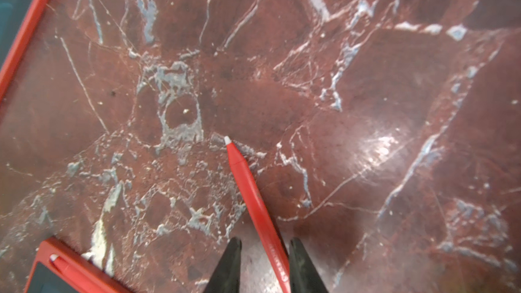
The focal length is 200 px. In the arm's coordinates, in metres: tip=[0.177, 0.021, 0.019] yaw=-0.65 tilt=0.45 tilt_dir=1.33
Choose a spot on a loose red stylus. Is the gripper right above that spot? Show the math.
Loose red stylus: at (248, 180)
Going straight down, the gripper lands at: (268, 236)
Error right in the image ~ -0.011 m
Error up in the image ~ 0.027 m
Image right, in the arm's axes = (cos(yaw), sin(yaw)) = (cos(-0.65), sin(-0.65)) = (0.796, -0.605)
Image up, in the arm's axes = (-sin(yaw), cos(yaw)) = (0.605, 0.796)
Move = error right * image right + error up * image up = -0.011 * (0.796, -0.605) + 0.027 * (0.605, 0.796) = (0.008, 0.028) m
Target = tip + move = (0.177, 0.021) + (0.008, 0.028) = (0.185, 0.049) m
Distance to move = sqrt(0.008**2 + 0.028**2) = 0.029 m
Lined up (within 0.02 m)? 0.029 >= 0.02, so no
